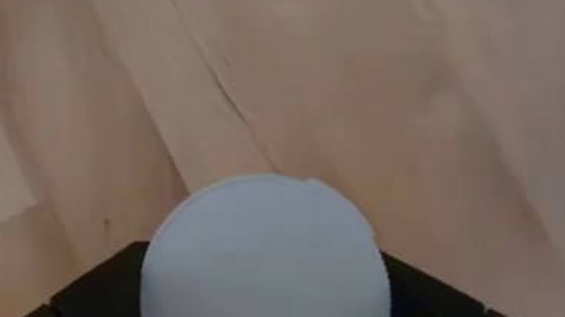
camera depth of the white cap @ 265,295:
79 millimetres.
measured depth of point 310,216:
83 millimetres.
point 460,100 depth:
156 millimetres.
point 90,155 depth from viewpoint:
166 millimetres.
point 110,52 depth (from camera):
172 millimetres.
